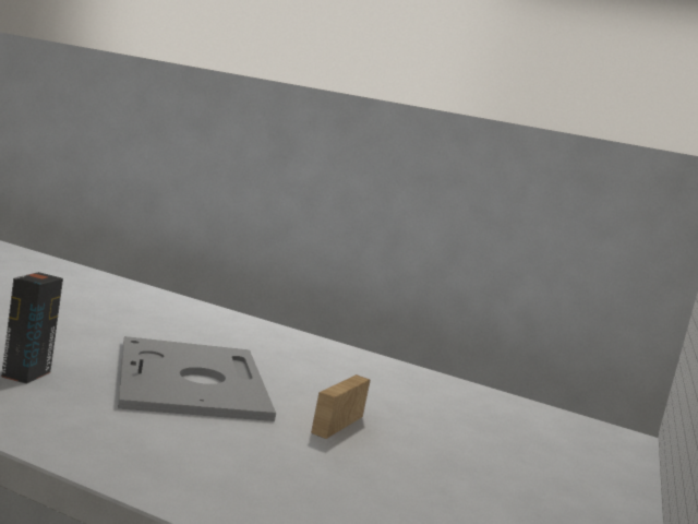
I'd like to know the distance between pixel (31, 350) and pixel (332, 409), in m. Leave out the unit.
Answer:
0.307
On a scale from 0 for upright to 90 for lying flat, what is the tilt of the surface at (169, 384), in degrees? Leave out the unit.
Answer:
90
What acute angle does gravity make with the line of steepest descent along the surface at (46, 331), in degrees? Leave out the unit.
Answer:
0
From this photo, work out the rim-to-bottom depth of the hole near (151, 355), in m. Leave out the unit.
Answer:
0.003
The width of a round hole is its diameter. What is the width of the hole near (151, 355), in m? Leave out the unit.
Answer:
0.030
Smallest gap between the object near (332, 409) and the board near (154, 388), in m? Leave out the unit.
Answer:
0.041
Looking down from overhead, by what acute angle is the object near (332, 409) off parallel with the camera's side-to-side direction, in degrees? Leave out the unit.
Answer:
64
